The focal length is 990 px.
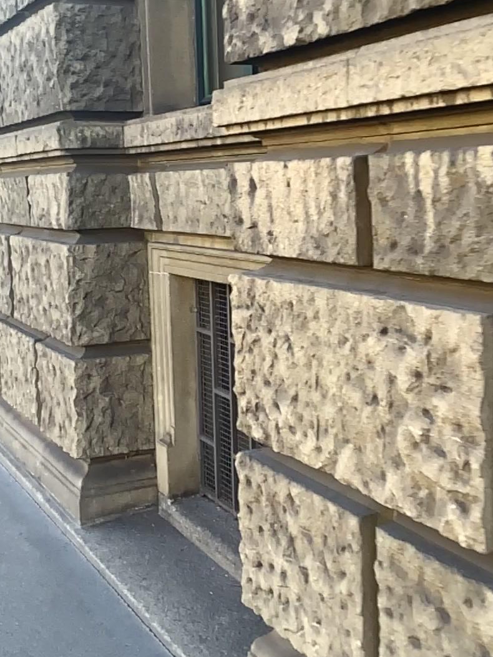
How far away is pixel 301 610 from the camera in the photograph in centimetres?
257

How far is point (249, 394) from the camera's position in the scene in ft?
8.76

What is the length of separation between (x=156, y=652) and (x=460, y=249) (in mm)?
1985

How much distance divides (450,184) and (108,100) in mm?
2684

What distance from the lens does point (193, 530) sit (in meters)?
4.12

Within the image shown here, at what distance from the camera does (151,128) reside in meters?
4.01

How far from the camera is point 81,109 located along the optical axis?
13.8 ft

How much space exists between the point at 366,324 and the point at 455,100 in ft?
1.76

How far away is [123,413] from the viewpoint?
453cm

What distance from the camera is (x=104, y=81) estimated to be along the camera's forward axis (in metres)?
4.23

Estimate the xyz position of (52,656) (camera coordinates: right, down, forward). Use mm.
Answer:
(-633, 1073, 3312)

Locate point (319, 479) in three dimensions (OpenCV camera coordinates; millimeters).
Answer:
(176, 361, 2413)

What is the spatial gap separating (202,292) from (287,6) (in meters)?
1.99

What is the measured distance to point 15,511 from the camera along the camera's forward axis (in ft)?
15.5

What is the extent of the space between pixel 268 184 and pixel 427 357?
0.77m

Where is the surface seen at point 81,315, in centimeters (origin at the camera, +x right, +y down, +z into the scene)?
(-74, -6, 443)

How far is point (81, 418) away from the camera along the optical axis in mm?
4514
